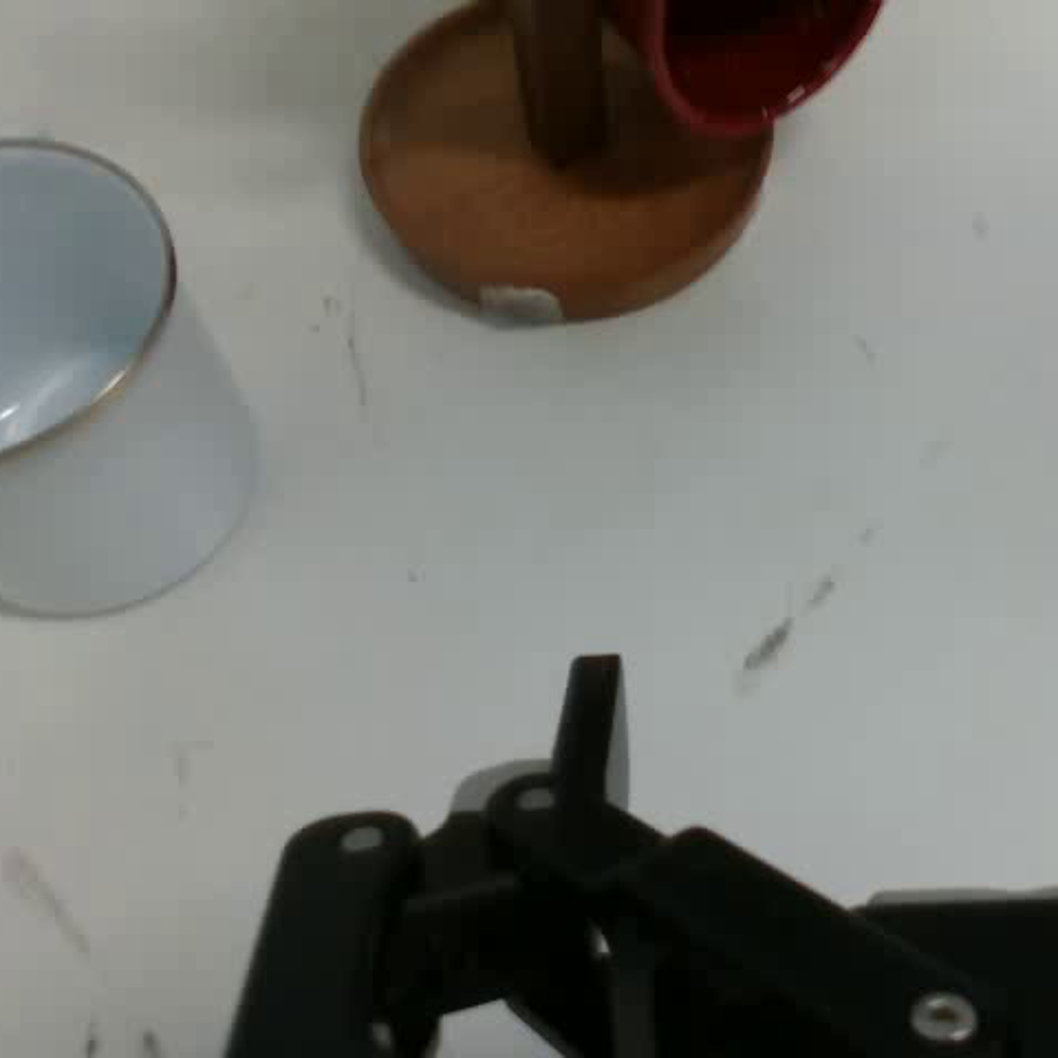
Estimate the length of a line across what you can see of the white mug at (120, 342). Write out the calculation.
True span ≈ 13.3 cm
Edges: (120, 170), (120, 607)
Span in the image = 607 - 170 = 437 px
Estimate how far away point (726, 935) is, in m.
0.109
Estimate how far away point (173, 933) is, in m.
0.378
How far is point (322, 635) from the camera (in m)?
0.418
